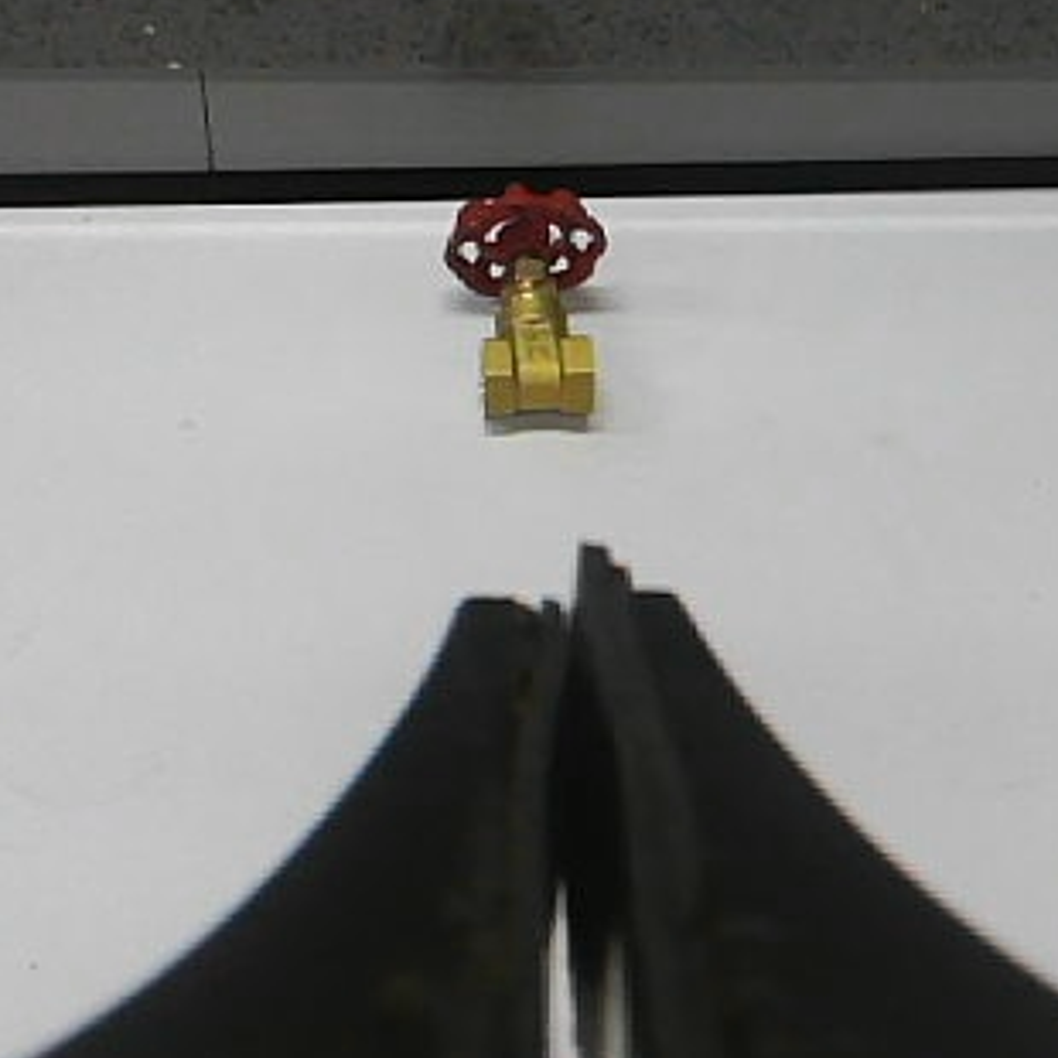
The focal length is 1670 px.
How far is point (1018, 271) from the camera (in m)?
0.582
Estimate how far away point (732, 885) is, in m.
0.080
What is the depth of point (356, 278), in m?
0.565
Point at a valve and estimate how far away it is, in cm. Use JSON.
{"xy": [527, 244], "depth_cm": 53.6}
